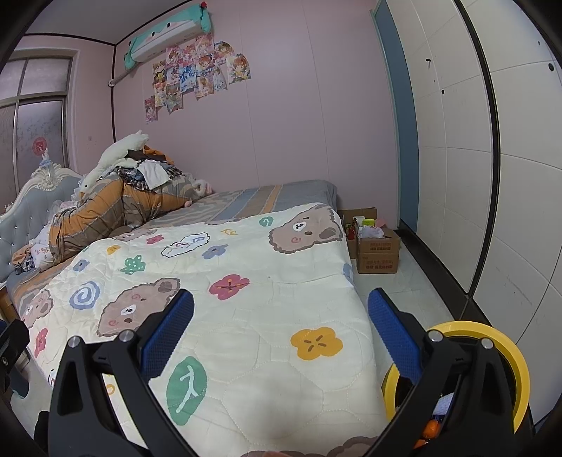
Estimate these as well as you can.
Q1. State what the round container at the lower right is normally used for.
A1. It is normally used for holding rubbish or other loose items.

Q2. From the camera's point of view, how much farther is point 209,159 than point 369,246?
A2. roughly 0.53m

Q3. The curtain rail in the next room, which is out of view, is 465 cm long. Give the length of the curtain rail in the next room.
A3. The curtain rail is 465 cm long.

Q4. What depth does the camera see the quilt located at 245,316 at?
A4. roughly 0.32m

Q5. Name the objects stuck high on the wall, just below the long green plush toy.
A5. They are a cluster of colourful posters or pictures.

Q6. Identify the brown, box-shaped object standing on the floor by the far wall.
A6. It is a cardboard box.

